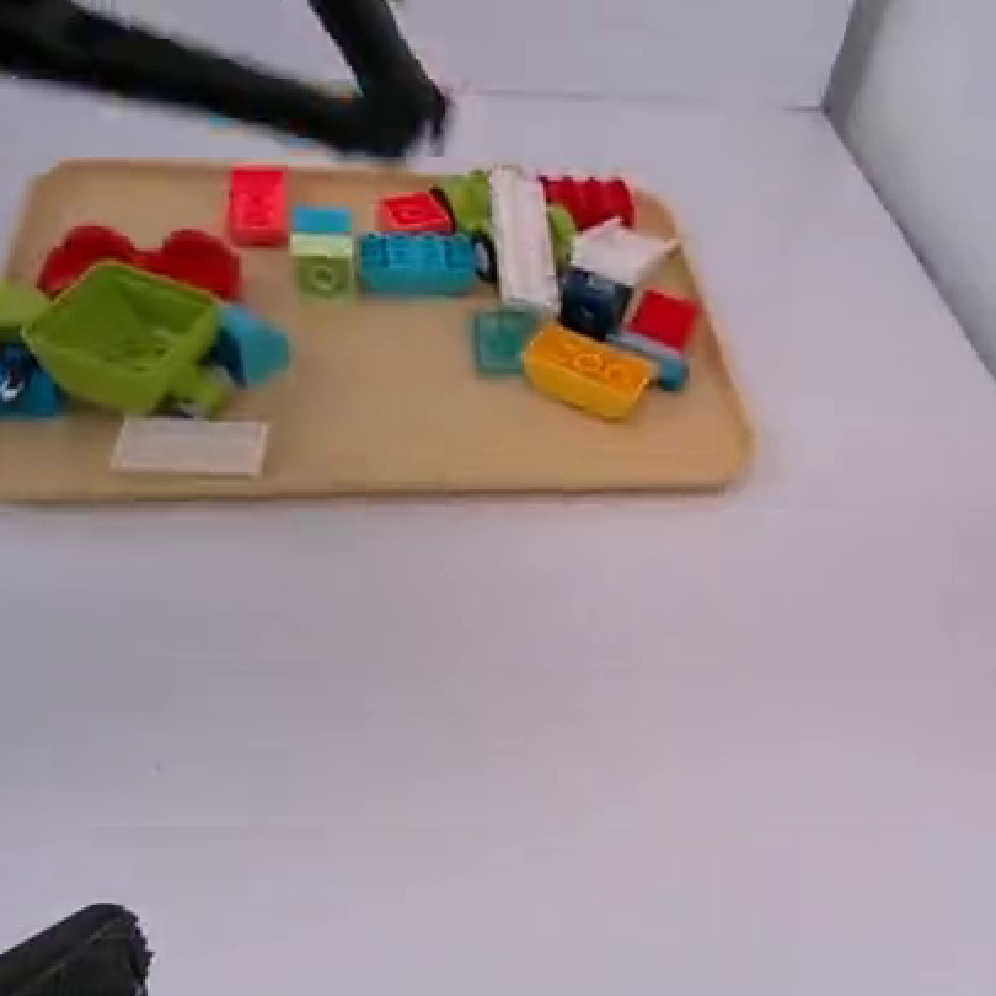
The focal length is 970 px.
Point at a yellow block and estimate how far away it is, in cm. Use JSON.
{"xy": [579, 370], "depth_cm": 50.7}
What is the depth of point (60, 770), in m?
0.357
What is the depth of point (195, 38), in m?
0.646
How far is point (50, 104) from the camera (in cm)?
61.5
